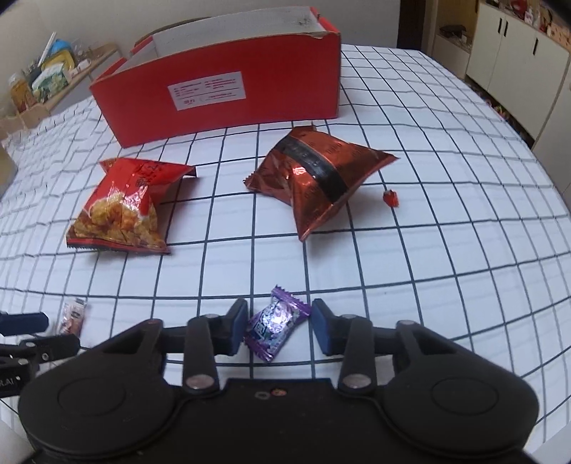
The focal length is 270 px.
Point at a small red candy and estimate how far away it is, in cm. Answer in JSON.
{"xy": [390, 197], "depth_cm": 20.6}
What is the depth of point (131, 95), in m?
0.227
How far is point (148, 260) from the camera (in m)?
0.201
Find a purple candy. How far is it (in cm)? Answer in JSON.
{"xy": [276, 323], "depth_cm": 14.8}
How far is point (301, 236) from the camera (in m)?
0.171
